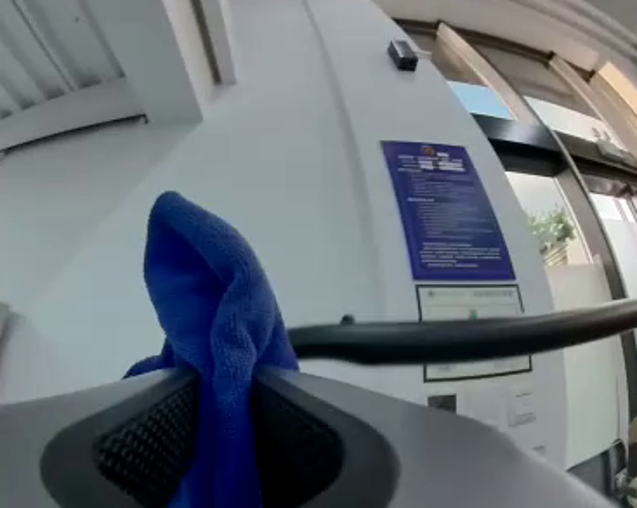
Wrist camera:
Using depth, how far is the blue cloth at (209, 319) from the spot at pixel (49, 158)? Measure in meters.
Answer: 1.382 metres
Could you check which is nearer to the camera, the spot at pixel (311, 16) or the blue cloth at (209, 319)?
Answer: The blue cloth at (209, 319)
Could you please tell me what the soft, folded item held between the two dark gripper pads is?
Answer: It appears to be a cloth or small towel.
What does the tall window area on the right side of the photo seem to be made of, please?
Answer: It seems to be made of glass panes set in dark frames.
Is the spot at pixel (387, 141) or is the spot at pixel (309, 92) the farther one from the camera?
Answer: The spot at pixel (309, 92)
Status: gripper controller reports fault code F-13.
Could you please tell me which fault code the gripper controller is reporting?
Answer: The gripper controller is reporting fault code F-13.
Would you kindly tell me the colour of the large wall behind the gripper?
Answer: White
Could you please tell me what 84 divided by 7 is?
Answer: 84 divided by 7 is 12.
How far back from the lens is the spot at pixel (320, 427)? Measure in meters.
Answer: 0.071 metres
